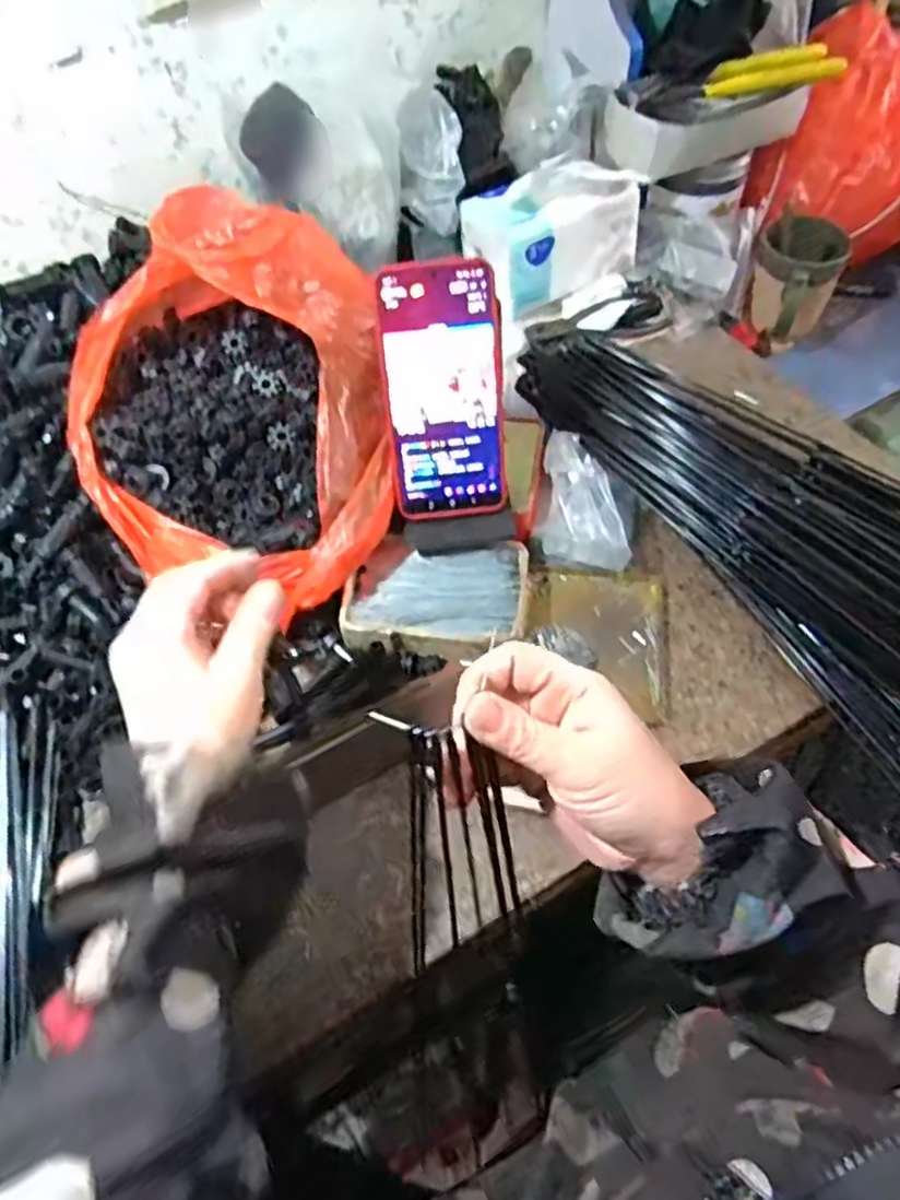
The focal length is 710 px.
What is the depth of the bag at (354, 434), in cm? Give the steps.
Edge pixels: (285, 209), (285, 626)
True size across the view ≈ 28.7 cm
Size in pixels = 626 - 209 = 417 px
Depth = focal length × true size / size in pixels = 710 × 28.7 / 417 = 48.9 cm
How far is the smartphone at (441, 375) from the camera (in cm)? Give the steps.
Edge pixels: (434, 260), (456, 518)
True size across the view ≈ 17.2 cm
Size in pixels = √((456 - 434)² + (518 - 260)²) = 259 px
Depth = focal length × true size / size in pixels = 710 × 17.2 / 259 = 47.2 cm
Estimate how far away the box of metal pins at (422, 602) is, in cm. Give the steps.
Edge pixels: (342, 600), (527, 603)
True size across the view ≈ 13.3 cm
Size in pixels = √((527 - 342)² + (603 - 600)²) = 185 px
Depth = focal length × true size / size in pixels = 710 × 13.3 / 185 = 51.0 cm
